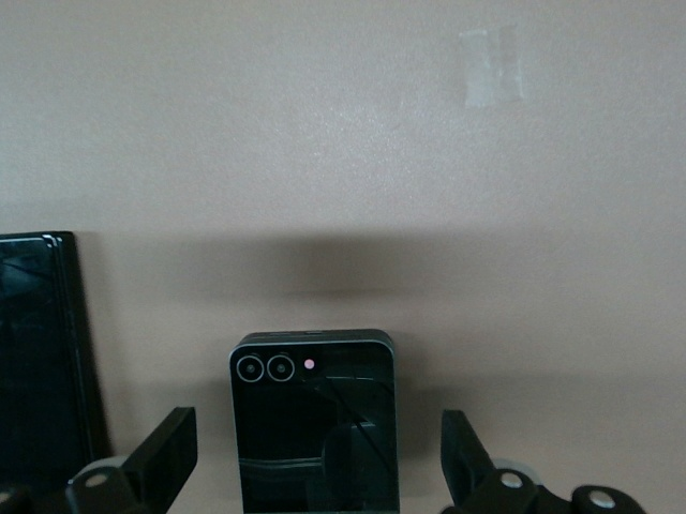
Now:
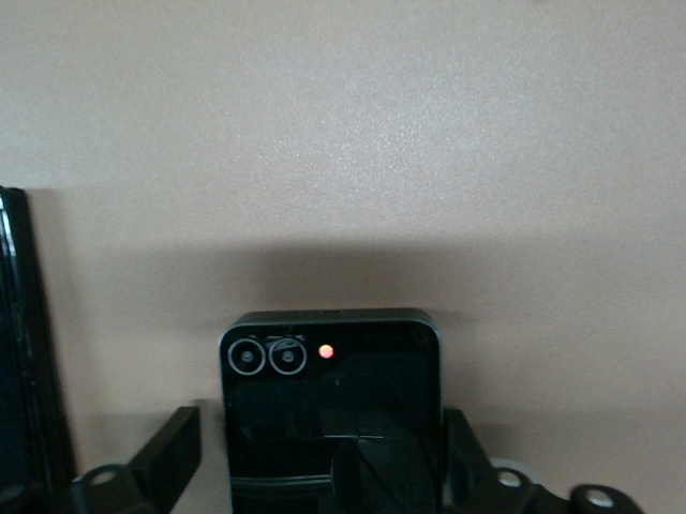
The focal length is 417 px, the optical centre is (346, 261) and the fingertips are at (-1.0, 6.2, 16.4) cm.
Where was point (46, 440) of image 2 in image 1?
[90, 422]
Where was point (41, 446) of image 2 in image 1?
[86, 426]
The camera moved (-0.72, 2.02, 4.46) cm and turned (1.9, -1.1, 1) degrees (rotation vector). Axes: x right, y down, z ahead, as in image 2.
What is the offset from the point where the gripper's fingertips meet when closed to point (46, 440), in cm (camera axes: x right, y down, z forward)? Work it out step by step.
Same point in image 1: (90, 422)
Lens distortion: small
With the camera's turn undone = (90, 422) rotated by (-1.9, 1.1, -1) degrees = (100, 441)
Disparity in x = 100 - 46 = 54 px
Pixels from centre = 100 - 346 = -246 px
Depth = (focal length · move right - pixels from centre · move ahead) / disparity = (417 · (-0.72) - (-246) · 4.46) / 54 = (-300.24 - (-1097.16)) / 54 = 796.92 / 54 = 14.8 cm
Right of the camera ≈ -10.8 cm
Down from the camera ≈ 6.4 cm
From the fingertips = (right, down, depth) - fingertips = (-10.8, 6.4, 14.8) - (-1.0, 6.2, 16.4) = (-9.8, 0.2, -1.6) cm
Between the fingers? no
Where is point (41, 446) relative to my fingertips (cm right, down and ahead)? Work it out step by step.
Same point in image 1: (86, 426)
Lens distortion: small
With the camera's turn undone = (86, 426) rotated by (-1.9, 1.1, -1) degrees = (97, 445)
Disparity in x = 97 - 41 = 56 px
Pixels from centre = 97 - 346 = -249 px
Depth = (focal length · move right - pixels from centre · move ahead) / disparity = (417 · (-0.72) - (-249) · 4.46) / 56 = (-300.24 - (-1110.54)) / 56 = 810.3 / 56 = 14.5 cm
Right of the camera = (x - centre x) · depth / focal length = (41 - 346) · 14.5 / 417 = -10.6 cm
Down from the camera = (y - centre y) · depth / focal length = (446 - 261) · 14.5 / 417 = 6.4 cm
From the fingertips = (right, down, depth) - fingertips = (-10.6, 6.4, 14.5) - (-1.0, 6.2, 16.4) = (-9.6, 0.2, -1.9) cm
Between the fingers? no
